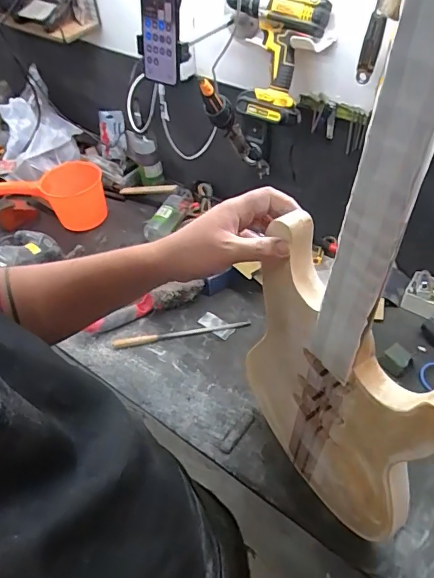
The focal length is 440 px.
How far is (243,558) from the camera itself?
0.84 meters

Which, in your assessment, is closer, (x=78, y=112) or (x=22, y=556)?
(x=22, y=556)

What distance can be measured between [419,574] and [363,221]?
0.58 m

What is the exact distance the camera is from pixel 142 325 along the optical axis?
0.98 m

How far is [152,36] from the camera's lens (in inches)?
30.08

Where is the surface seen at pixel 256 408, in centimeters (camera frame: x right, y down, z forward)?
(7.5, 22.5, 82.8)

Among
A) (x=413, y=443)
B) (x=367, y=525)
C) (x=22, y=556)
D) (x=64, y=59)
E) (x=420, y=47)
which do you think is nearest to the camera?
(x=22, y=556)

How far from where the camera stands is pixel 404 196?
0.31m

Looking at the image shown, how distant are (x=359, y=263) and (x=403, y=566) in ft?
1.75

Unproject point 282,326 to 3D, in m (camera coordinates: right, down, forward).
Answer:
(0.085, 0.049, 0.569)

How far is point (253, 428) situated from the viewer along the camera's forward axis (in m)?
0.81

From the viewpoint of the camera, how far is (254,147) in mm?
1033

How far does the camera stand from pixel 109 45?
3.849ft

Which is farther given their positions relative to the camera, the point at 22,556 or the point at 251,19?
the point at 251,19

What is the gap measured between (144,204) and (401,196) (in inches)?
40.72

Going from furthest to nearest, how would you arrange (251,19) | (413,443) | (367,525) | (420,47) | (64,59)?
(64,59) → (251,19) → (367,525) → (413,443) → (420,47)

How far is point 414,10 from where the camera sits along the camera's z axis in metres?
0.26

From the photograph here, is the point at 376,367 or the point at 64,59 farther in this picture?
the point at 64,59

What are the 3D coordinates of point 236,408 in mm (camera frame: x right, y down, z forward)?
(37, 225, 830)

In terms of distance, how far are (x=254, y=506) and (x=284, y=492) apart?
0.78 meters

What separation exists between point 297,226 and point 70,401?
286mm

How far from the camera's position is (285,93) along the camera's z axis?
794 millimetres

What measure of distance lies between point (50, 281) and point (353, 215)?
0.34m
